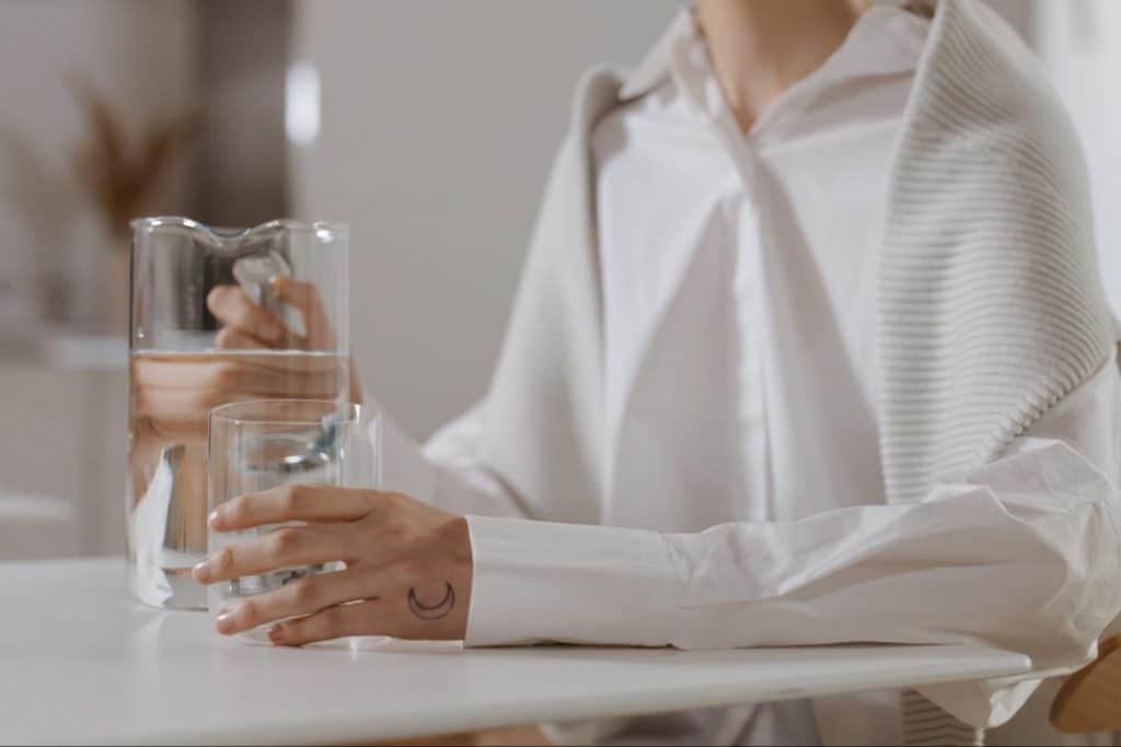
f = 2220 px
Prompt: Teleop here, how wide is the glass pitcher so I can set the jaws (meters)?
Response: approximately 0.14 meters

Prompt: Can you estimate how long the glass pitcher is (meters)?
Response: approximately 0.24 meters

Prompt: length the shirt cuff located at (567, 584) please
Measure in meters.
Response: approximately 0.11 meters

